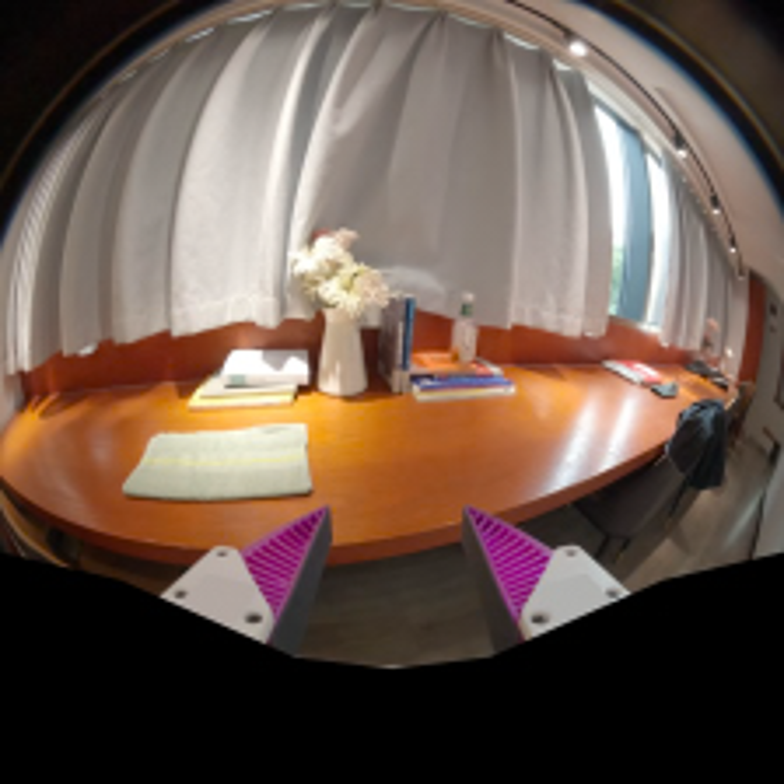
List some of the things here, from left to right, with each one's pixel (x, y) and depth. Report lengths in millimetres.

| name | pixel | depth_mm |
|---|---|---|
| book | [211, 390] | 672 |
| book | [243, 369] | 699 |
| light green towel | [271, 460] | 484 |
| book | [281, 397] | 692 |
| white flower bouquet | [327, 271] | 615 |
| white vase | [341, 358] | 730 |
| book | [397, 320] | 724 |
| book | [439, 362] | 867 |
| clear bottle | [463, 334] | 811 |
| book | [638, 372] | 1074 |

